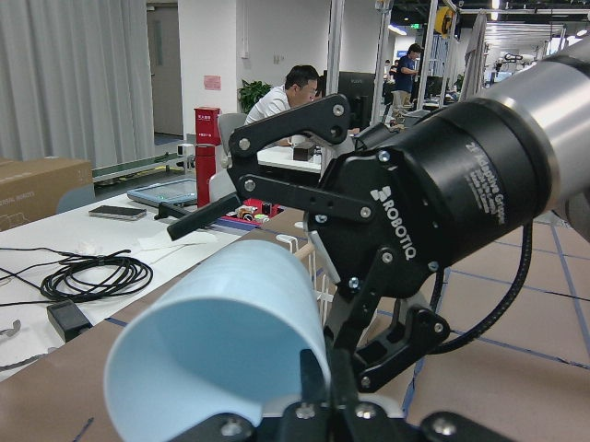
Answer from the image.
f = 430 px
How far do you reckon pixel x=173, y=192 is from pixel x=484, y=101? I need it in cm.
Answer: ~140.4 cm.
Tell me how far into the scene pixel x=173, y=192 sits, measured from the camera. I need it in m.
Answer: ~1.507 m.
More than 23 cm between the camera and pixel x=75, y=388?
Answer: Yes.
